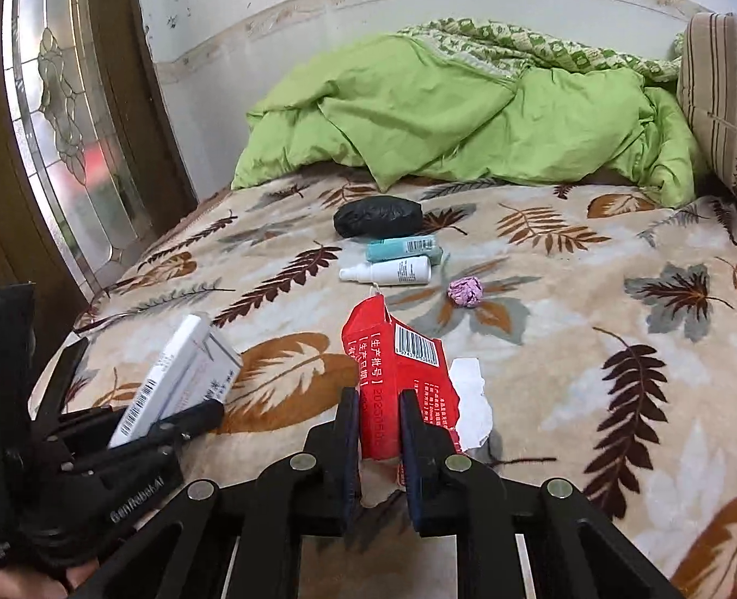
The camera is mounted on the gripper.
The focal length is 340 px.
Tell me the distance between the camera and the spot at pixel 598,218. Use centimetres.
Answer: About 39.6 cm
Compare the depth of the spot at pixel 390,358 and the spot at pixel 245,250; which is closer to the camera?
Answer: The spot at pixel 390,358
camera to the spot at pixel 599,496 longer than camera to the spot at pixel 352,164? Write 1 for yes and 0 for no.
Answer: 0
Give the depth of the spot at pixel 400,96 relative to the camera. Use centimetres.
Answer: About 54.2 cm
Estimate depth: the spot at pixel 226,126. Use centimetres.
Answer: About 101.4 cm
